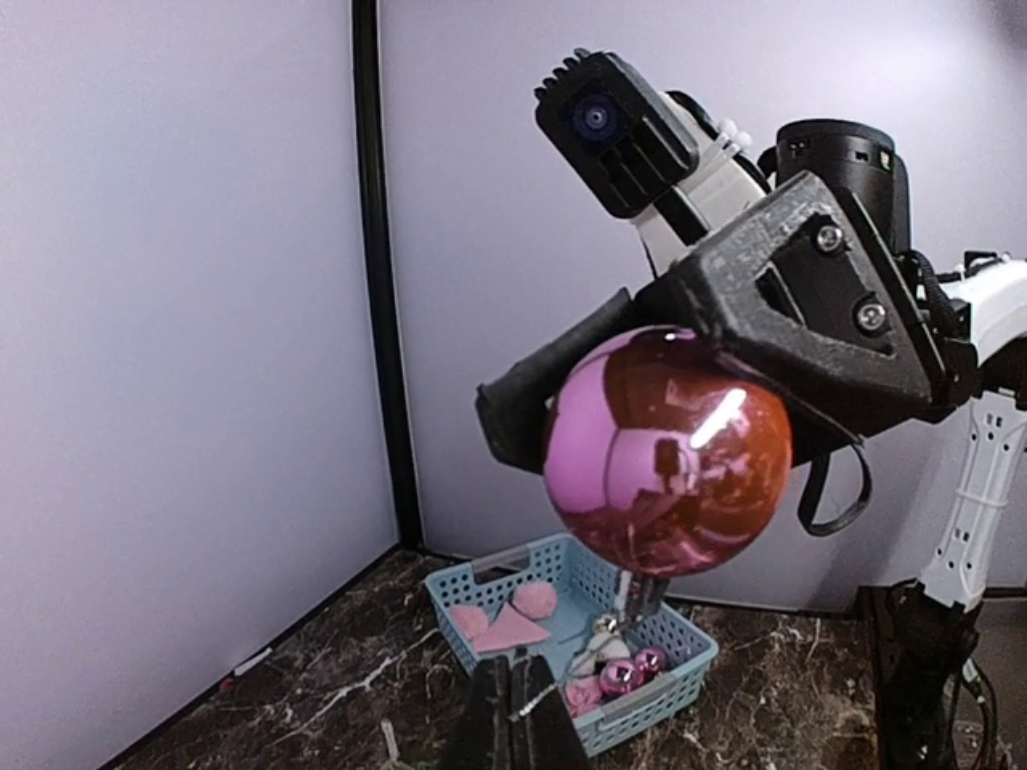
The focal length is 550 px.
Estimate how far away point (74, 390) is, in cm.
42.7
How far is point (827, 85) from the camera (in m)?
0.50
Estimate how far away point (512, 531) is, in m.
0.86
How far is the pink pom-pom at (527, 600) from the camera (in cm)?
68.8
